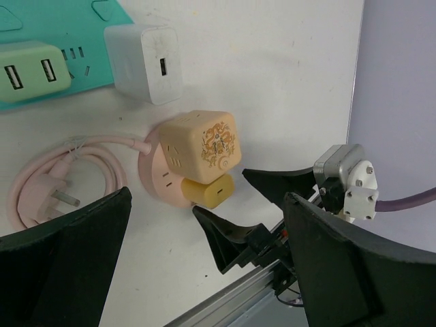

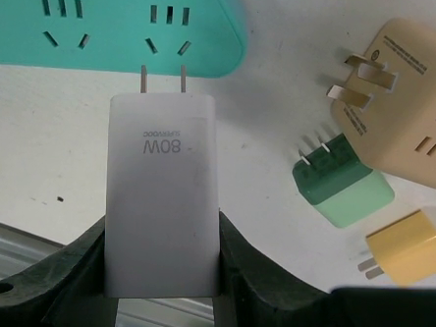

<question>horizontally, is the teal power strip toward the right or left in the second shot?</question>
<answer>left</answer>
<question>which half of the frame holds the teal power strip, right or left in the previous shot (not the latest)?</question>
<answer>left</answer>
